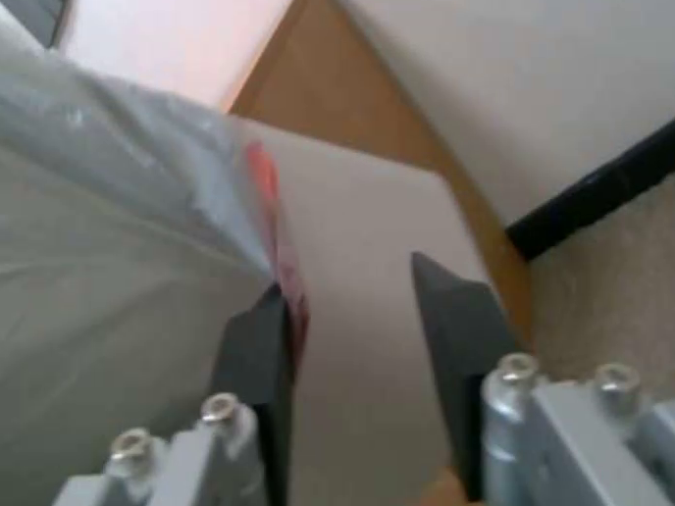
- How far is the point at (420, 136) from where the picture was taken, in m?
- Approximately 0.597m.
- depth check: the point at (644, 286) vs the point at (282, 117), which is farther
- The point at (644, 286).
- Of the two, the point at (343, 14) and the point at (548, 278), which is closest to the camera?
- The point at (343, 14).
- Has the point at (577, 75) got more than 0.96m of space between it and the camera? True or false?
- False.
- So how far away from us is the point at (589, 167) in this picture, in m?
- Approximately 0.603m.
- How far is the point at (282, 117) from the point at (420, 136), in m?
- Approximately 0.229m.
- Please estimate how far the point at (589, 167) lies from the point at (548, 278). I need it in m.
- Approximately 0.122m.
